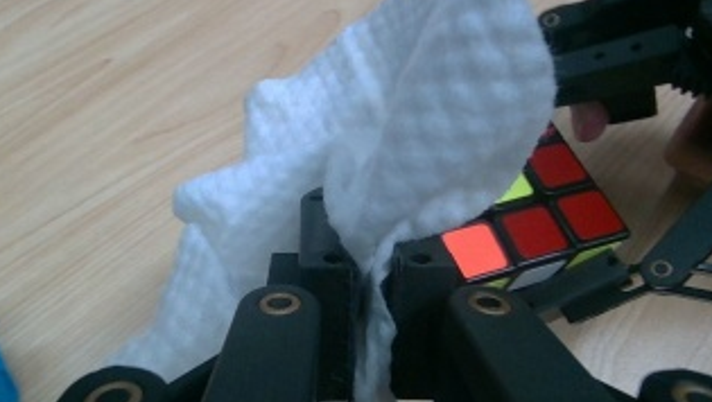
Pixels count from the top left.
From the cube at (539, 229) to the white textured wipe at (419, 152) it is 0.08m.
Out of the cube at (539, 229) and the white textured wipe at (419, 152), closest to the camera is the white textured wipe.
The z-distance from the camera to point (114, 299) is 0.18m.
The distance from the camera to point (672, 53) comes out to 0.16m.
Of point (23, 249) and point (457, 57), the more remote from the camera is point (23, 249).
Given point (349, 12) and point (346, 172), the farther one from the lens is point (349, 12).
Relative to the camera, point (602, 123) sits at a depth of 0.18m.
